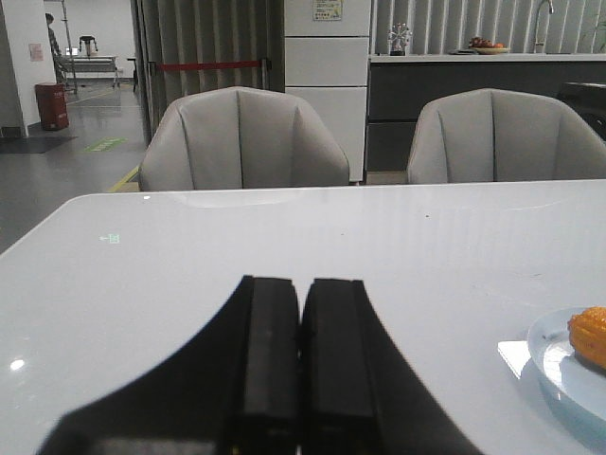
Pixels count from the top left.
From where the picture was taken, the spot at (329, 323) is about 9.3 centimeters away.
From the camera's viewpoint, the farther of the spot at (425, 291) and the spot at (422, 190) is the spot at (422, 190).
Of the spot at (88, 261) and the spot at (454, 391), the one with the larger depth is the spot at (88, 261).
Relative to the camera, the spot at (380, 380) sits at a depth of 7.8 centimeters.
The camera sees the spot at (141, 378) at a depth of 7.3 centimeters.
